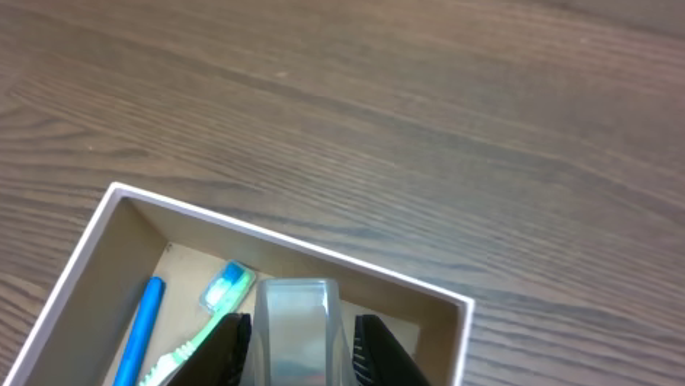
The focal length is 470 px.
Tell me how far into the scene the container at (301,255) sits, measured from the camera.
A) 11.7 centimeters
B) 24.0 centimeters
B)
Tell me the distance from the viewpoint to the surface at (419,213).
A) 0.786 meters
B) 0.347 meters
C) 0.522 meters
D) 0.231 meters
B)
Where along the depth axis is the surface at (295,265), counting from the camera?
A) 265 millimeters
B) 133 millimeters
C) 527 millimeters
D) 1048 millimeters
A)
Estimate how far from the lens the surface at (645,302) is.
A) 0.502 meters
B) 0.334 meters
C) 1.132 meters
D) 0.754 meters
B)
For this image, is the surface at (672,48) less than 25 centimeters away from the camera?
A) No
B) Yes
A)
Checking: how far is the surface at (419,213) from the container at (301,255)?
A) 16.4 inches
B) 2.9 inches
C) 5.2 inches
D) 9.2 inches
C)
